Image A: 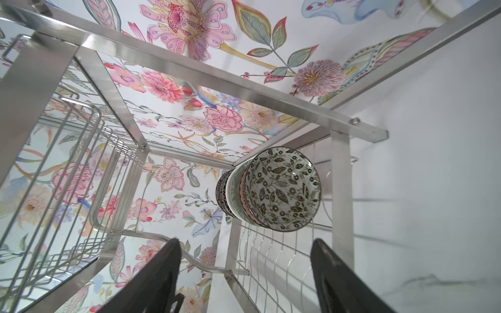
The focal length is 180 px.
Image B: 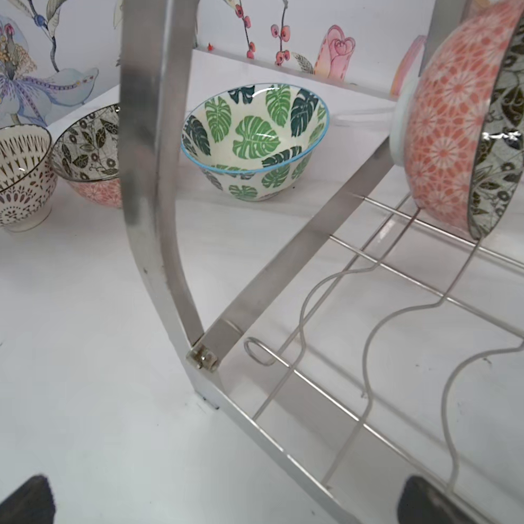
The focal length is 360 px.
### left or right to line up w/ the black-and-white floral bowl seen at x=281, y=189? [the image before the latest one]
Right

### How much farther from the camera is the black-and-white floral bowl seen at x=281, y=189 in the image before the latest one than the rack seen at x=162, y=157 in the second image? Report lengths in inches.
7.7 inches

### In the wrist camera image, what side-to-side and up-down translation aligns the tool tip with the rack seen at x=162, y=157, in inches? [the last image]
Left: 0.7 inches; up: 3.0 inches

